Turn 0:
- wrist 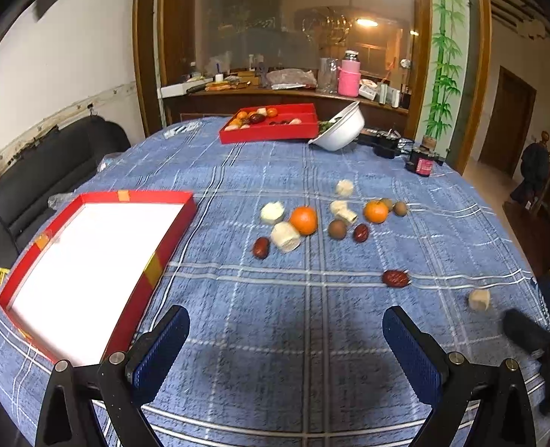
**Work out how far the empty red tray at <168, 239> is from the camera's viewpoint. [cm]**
23.5

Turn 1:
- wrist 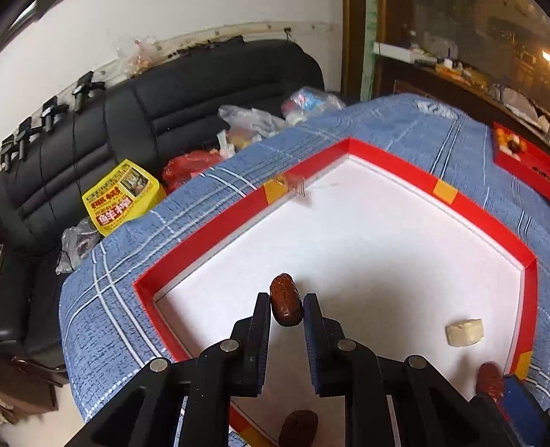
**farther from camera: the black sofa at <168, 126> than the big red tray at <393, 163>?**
Yes.

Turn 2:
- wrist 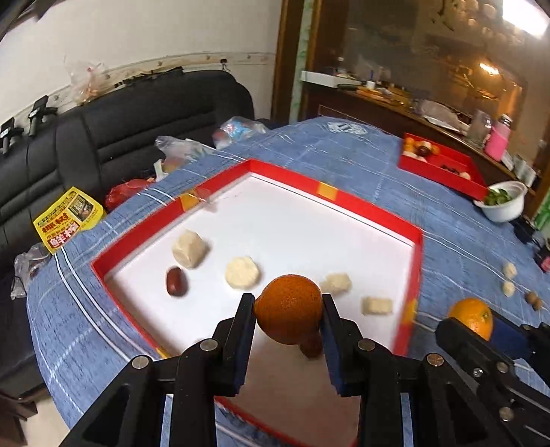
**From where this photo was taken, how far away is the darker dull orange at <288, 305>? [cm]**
9.4

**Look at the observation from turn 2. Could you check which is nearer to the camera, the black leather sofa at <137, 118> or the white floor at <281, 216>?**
white floor

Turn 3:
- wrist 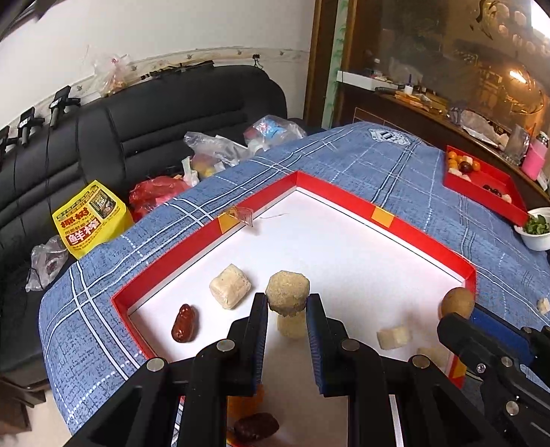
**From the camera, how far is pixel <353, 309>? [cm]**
17.7

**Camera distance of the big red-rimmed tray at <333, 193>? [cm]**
27.7

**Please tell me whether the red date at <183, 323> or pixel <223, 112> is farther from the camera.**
pixel <223, 112>

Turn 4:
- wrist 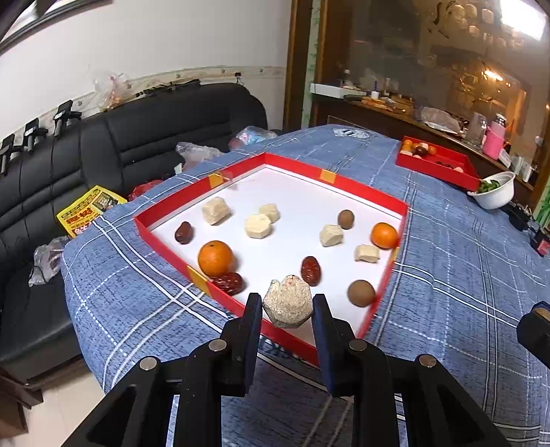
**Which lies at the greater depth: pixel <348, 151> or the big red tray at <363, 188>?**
pixel <348, 151>

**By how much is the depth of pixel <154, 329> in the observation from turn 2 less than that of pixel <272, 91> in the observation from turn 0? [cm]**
64.3

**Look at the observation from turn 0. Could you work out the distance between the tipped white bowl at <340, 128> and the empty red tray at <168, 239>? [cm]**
36.1

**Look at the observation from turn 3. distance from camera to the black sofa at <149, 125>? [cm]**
80.8

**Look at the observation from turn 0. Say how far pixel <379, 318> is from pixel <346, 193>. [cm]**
20.2

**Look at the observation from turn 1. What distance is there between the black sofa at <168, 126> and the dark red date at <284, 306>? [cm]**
93.8

